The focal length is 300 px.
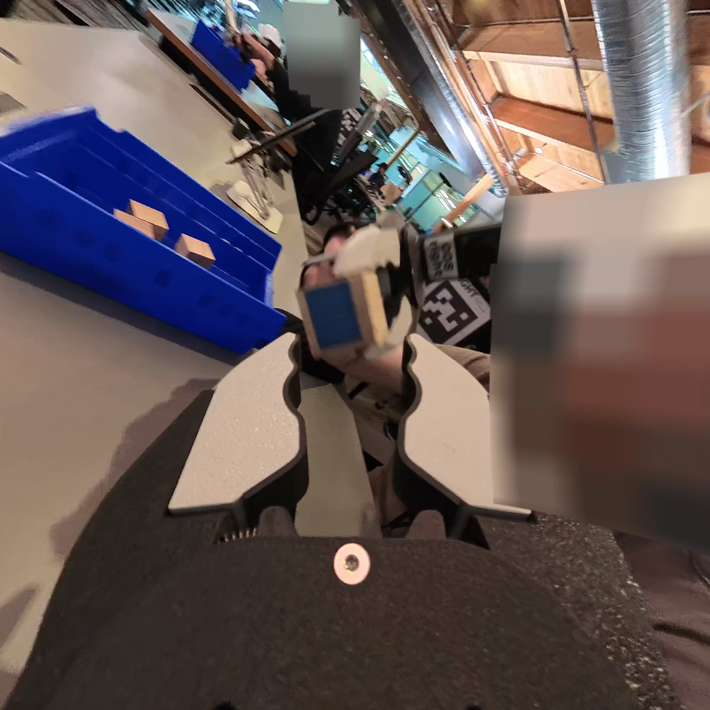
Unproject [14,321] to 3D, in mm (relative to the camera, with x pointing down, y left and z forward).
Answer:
(-29, 293, 257)

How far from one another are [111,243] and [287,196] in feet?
3.88

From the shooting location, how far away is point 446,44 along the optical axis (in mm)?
4626

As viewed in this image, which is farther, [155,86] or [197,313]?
[155,86]

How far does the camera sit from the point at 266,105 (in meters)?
1.93

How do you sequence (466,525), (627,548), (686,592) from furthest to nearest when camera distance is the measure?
(627,548)
(686,592)
(466,525)

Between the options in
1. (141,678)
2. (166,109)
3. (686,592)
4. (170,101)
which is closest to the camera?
(141,678)

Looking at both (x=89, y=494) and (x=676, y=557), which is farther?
(x=676, y=557)

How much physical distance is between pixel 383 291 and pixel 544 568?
19.5 cm

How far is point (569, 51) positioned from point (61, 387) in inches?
170.77

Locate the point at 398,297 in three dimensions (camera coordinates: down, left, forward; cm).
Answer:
(-4.5, -3.4, 23.4)

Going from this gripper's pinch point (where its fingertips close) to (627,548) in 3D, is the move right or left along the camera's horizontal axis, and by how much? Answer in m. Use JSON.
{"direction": "right", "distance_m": 0.267}

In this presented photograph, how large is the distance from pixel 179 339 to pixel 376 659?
1.320 feet

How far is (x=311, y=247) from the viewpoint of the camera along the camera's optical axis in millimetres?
3340

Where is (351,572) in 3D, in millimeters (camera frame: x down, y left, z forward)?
(38, 1, 52)

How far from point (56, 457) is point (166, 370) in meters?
0.12

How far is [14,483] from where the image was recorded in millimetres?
199

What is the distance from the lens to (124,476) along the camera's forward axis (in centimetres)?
6.6

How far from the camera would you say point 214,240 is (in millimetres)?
494

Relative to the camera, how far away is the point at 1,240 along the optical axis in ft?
0.90

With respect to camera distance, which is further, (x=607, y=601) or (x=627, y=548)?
(x=627, y=548)

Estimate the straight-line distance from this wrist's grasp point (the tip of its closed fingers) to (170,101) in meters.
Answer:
1.33

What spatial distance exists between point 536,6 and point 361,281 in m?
5.52

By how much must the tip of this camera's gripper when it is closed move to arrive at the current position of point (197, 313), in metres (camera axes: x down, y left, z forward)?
(-0.043, 0.191, 0.218)

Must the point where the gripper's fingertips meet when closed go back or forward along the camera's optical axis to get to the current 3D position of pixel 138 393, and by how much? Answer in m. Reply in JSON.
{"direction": "forward", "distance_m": 0.149}

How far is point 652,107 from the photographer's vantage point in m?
2.15

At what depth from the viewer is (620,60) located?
2.03 metres
